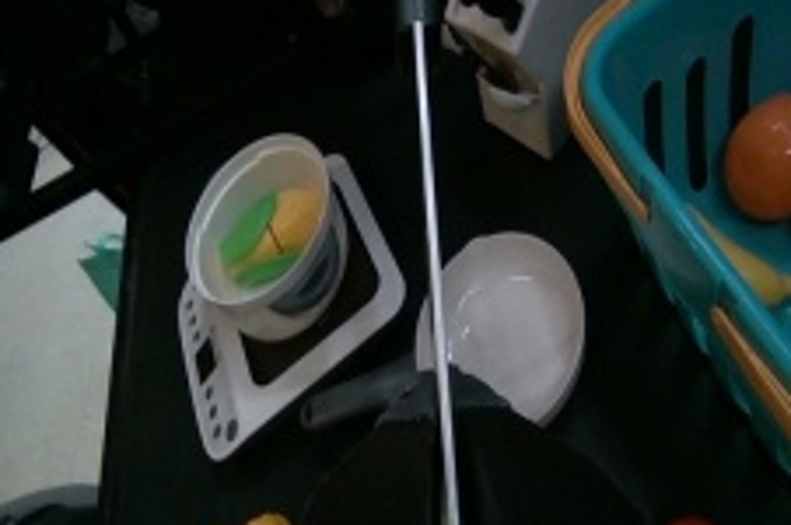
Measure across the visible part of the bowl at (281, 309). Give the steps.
Physical size ≈ 12.1 cm
Edge pixels: (186, 268), (342, 216)
Size in the image = √((342 − 186)² + (268 − 216)²) = 164 px
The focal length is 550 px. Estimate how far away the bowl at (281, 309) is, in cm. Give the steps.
Distance = focal length × physical size ÷ size in the image = 550 × 12.1 ÷ 164 = 40.6 cm
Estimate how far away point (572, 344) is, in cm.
35.5
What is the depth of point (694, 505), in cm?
30.8
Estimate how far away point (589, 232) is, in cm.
41.1
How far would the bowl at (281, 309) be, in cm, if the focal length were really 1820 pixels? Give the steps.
Distance = focal length × physical size ÷ size in the image = 1820 × 12.1 ÷ 164 = 134.3 cm
